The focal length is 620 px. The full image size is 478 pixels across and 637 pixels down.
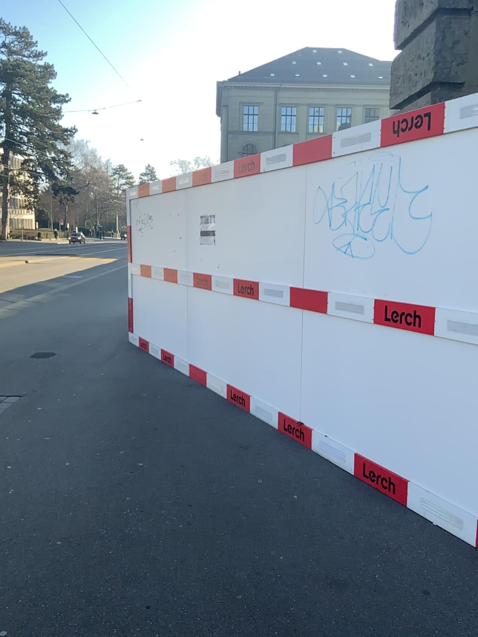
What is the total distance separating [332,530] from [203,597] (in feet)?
2.94

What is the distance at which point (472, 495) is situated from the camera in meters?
3.00

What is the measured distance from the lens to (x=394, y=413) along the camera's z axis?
3.58 metres

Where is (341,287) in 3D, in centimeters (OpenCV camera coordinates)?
(65, -20, 400)

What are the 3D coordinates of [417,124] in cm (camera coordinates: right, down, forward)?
(91, -99, 323)

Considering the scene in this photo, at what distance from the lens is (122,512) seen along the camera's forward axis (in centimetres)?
338

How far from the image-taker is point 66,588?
2.63 metres

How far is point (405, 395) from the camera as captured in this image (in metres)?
3.47

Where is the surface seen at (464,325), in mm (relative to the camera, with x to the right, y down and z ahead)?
(1086, 36, 3023)

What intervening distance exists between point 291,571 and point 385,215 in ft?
6.49

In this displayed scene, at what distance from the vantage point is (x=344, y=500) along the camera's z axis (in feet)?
11.7

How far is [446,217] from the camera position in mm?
3093

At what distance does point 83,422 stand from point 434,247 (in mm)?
2982

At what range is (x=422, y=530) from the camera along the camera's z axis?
3222 millimetres

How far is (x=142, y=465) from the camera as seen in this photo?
159 inches

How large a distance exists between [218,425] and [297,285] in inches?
49.5

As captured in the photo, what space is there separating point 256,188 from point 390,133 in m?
1.64

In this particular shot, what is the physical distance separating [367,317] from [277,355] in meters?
1.20
